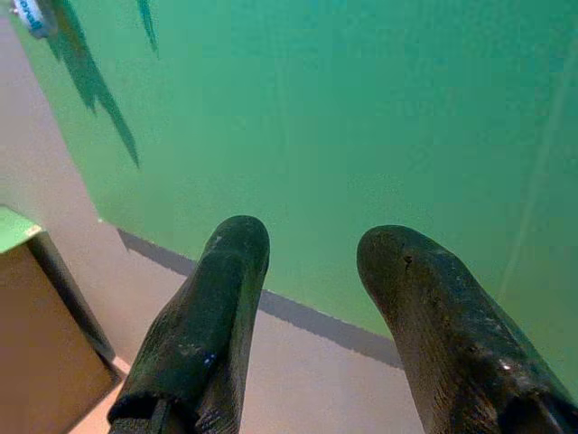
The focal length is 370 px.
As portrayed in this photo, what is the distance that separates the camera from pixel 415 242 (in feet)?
0.265

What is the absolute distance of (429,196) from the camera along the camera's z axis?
163mm

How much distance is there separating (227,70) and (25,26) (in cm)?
17.4

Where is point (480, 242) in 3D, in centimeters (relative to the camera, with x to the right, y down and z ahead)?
(8.6, 1.3, 16.2)

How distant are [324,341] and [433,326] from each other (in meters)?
0.228

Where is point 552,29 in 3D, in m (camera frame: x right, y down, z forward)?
(0.083, -0.058, 0.114)

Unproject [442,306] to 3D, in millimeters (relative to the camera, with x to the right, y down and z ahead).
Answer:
(28, 16, 65)

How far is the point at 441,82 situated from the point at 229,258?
0.111 metres

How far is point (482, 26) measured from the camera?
0.123 meters

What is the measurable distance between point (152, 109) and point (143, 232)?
0.131m

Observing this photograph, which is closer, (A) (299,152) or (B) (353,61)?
(B) (353,61)

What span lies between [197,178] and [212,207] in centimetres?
2.2

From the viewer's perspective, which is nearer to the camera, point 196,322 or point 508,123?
point 196,322

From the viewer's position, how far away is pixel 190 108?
21.2cm

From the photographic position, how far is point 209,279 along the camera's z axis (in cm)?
6.8

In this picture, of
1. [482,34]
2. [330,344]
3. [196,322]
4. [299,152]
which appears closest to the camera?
[196,322]

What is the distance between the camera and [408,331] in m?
0.078

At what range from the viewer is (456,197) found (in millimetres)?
157

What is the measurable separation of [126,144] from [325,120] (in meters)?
0.165

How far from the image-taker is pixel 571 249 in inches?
5.66

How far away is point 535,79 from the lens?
4.82 inches

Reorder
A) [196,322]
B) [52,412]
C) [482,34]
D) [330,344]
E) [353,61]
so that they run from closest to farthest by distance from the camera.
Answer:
[196,322], [482,34], [353,61], [330,344], [52,412]

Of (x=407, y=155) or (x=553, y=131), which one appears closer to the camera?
(x=553, y=131)
